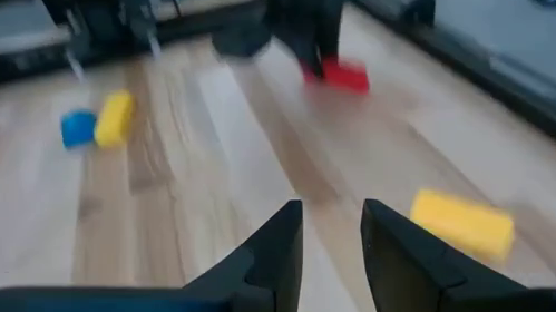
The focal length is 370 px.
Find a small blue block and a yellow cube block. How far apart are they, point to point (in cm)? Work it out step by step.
Small blue block: at (79, 119), depth ≈ 37.8 cm
Yellow cube block: at (117, 113), depth ≈ 38.8 cm
Gap across the image ≈ 3.6 cm
Depth gap = 38.8 - 37.8 = 1.0 cm
Straight-line distance = sqrt(gap across the image^2 + depth gap^2) = sqrt(3.6^2 + 1.0^2) = 3.7 cm
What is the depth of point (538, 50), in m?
2.134
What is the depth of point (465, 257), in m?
0.070
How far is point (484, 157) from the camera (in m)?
0.311
